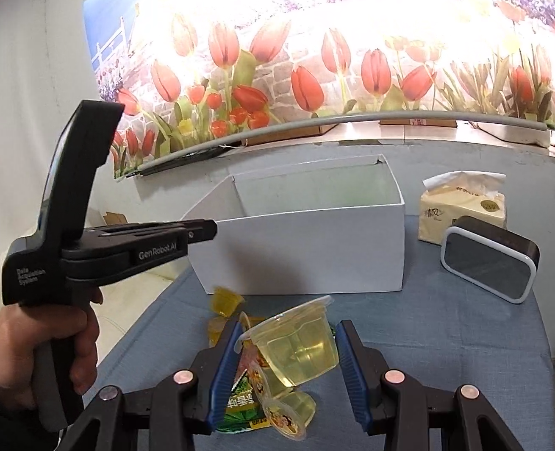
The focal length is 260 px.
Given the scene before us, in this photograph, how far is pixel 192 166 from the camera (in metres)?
0.741

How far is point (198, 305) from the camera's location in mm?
359

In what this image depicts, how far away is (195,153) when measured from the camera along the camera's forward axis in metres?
0.666

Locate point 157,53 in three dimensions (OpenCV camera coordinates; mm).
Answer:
(-312, -460, 520)

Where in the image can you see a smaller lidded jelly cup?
(287,417)

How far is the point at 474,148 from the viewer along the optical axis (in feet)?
1.278

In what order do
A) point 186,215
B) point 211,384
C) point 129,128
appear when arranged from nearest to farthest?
point 211,384
point 186,215
point 129,128

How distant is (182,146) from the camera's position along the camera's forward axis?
0.652 metres

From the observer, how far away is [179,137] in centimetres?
64.2

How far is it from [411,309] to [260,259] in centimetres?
19.1

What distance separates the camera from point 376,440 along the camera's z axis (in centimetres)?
14.7

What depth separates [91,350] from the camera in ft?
0.419

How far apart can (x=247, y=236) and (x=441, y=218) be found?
27.0cm

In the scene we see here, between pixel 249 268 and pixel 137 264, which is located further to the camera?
pixel 249 268

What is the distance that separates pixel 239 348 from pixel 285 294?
0.800 feet

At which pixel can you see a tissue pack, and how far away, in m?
(461,209), 0.292 m

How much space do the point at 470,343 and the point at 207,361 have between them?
0.861 feet

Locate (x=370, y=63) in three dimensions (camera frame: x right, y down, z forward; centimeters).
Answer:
(17.0, -31.6, 40.5)

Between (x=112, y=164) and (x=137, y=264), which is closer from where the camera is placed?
(x=137, y=264)
